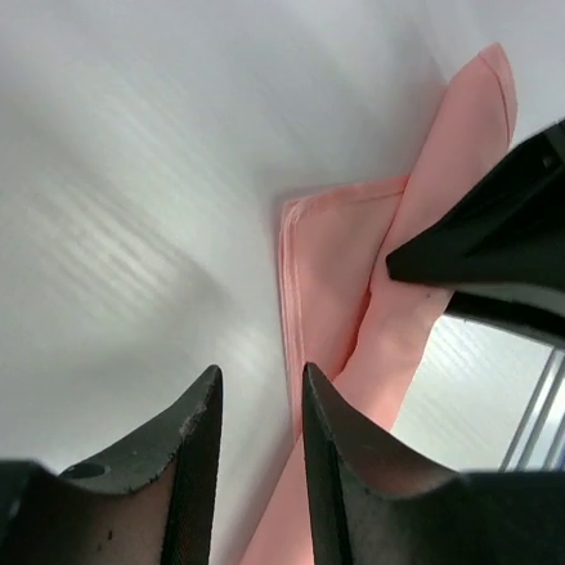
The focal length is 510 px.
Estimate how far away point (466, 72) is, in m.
0.23
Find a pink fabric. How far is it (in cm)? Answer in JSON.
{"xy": [351, 321], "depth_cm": 22.1}
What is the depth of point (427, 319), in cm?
20.8
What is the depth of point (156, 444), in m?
0.09
